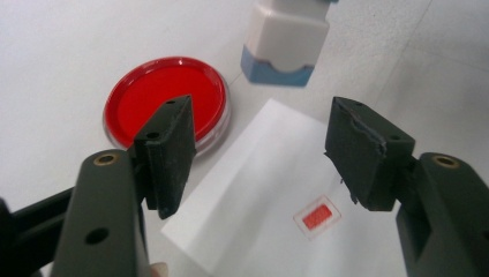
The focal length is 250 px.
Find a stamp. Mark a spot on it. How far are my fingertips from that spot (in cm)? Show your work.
Where the fingertips would meet: pixel (255, 127), depth ~ 10.8 cm
Stamp: pixel (285, 43), depth ~ 8.5 cm
Forward = object depth - fingertip depth = 8.5 - 10.8 = -2.3 cm
Right of the fingertips ~ 0.9 cm
Down from the fingertips ~ -2.8 cm
Total distance = sqrt(forward**2 + right**2 + down**2) = sqrt((-2.3)**2 + 0.9**2 + (-2.8)**2) = 3.7 cm
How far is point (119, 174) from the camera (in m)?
0.068
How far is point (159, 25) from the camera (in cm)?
22.3
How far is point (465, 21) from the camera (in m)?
0.205
